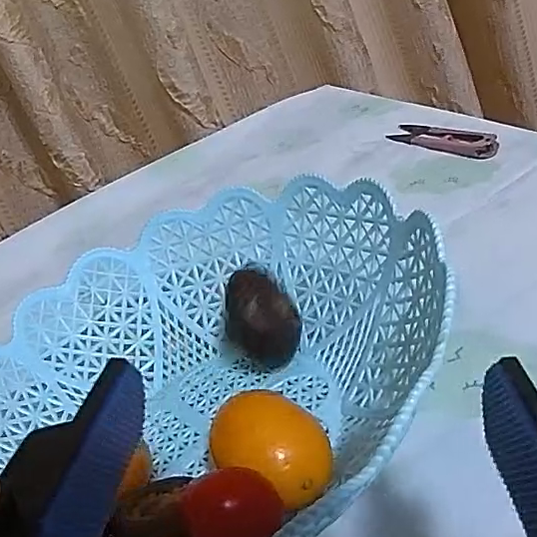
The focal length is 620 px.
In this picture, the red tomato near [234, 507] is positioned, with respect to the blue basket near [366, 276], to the left.
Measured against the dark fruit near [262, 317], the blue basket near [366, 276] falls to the right in the image.
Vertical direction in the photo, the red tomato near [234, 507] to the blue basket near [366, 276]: up.
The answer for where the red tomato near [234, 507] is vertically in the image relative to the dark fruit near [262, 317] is down.
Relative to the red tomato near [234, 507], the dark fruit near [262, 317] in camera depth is farther.
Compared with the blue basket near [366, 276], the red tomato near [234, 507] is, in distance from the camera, closer.
